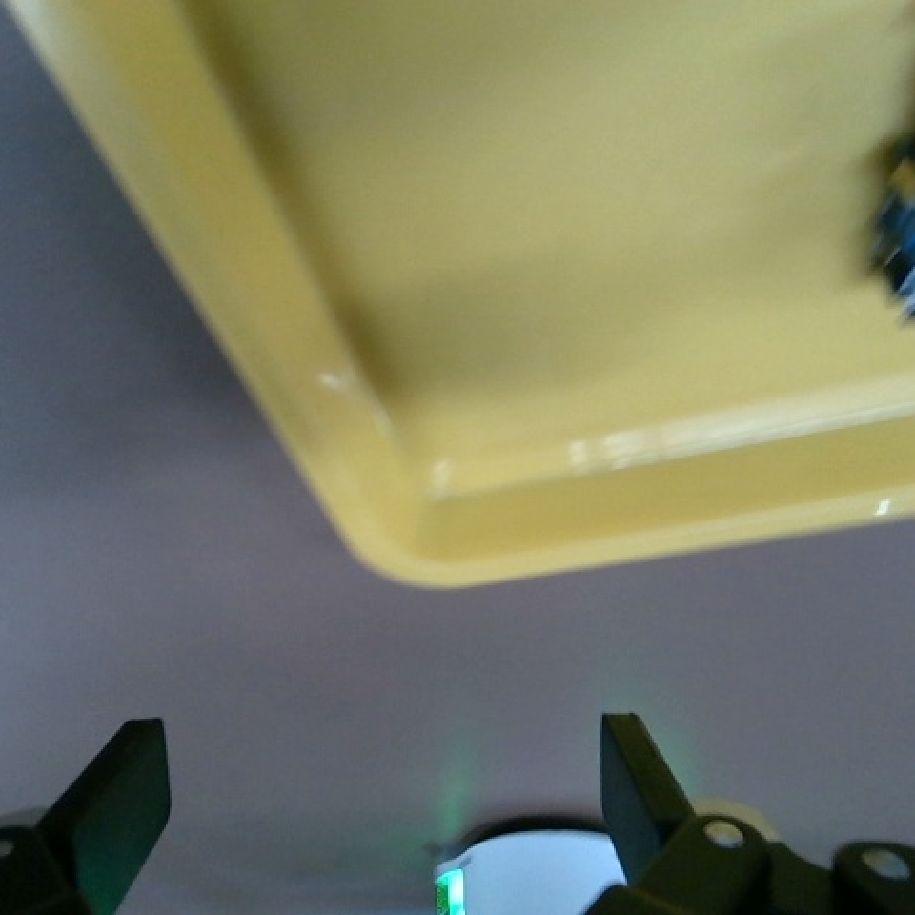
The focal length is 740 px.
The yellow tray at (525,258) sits 144 millimetres from the gripper's fingertips.
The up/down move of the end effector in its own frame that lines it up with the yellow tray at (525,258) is 114 millimetres up.
